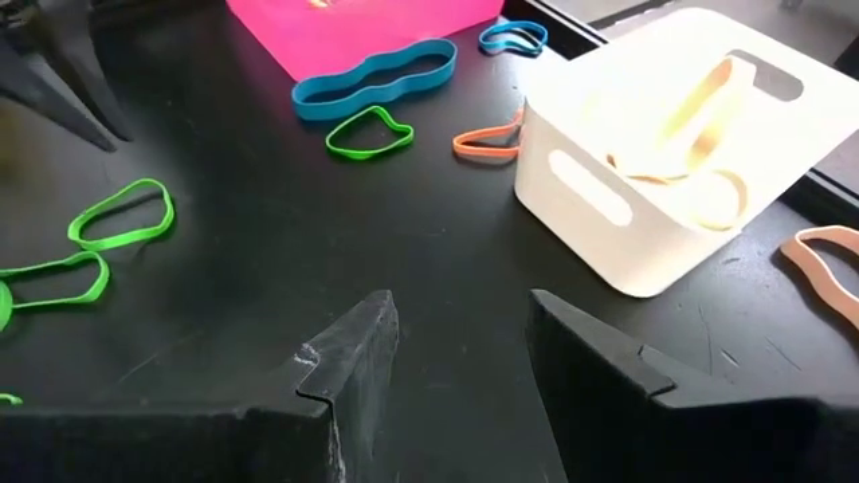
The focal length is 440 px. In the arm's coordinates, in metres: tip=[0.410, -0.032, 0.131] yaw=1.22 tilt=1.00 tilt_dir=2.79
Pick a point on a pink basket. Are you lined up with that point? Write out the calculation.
Pink basket: at (320, 34)
Where the gripper would land if lowered vertically: (446, 436)
Error right in the image ≈ -0.093 m
Error up in the image ≈ 0.278 m
Image right, in the arm's axes = (cos(yaw), sin(yaw)) = (cos(1.22), sin(1.22)) = (0.344, 0.939)
Image up, in the arm's axes = (-sin(yaw), cos(yaw)) = (-0.939, 0.344)
Move = error right × image right + error up × image up = -0.093 × (0.344, 0.939) + 0.278 × (-0.939, 0.344) = (-0.293, 0.008) m
New position = tip + move = (0.410, -0.032) + (-0.293, 0.008) = (0.117, -0.024) m
Length of the move = √((-0.293)² + 0.008²) = 0.293 m
Lined up (within 0.02 m)? 0.293 ≥ 0.02, so no
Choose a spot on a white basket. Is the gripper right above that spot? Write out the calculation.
White basket: at (612, 216)
Where the gripper would land if lowered vertically: (446, 436)
Error right in the image ≈ 0.093 m
Error up in the image ≈ 0.102 m
Image right, in the arm's axes = (cos(yaw), sin(yaw)) = (cos(1.22), sin(1.22)) = (0.344, 0.939)
Image up, in the arm's axes = (-sin(yaw), cos(yaw)) = (-0.939, 0.344)
Move = error right × image right + error up × image up = 0.093 × (0.344, 0.939) + 0.102 × (-0.939, 0.344) = (-0.064, 0.122) m
New position = tip + move = (0.410, -0.032) + (-0.064, 0.122) = (0.346, 0.090) m
Length of the move = √((-0.064)² + 0.122²) = 0.138 m
Lined up (within 0.02 m)? 0.138 ≥ 0.02, so no
